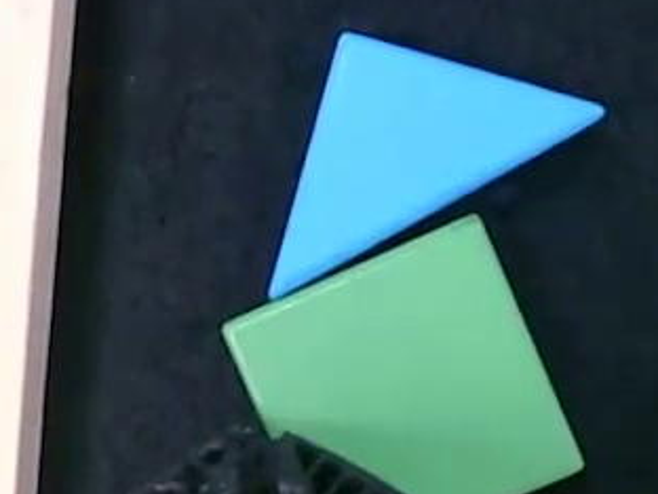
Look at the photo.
Estimate depth: point 424,383. Measure in centimetres. ~12.2 centimeters.
So how far away from us is point 479,24 in this picture? Measure in centimetres. ~12.8 centimeters.
What depth does the camera see point 49,317 at? Measure in centimetres. ~12.9 centimeters.
Between point 462,378 and point 424,383, what's the distance? Measure in centimetres. ~0.5 centimeters.
Estimate the camera's range to point 462,378. Measure in centimetres. ~12.2 centimeters.
Length of the straight line joining point 416,222 and point 479,24? Measure in centimetres. ~2.7 centimeters.
I want to know how far point 49,317 is from point 408,478. Measure in centimetres. ~5.3 centimeters.
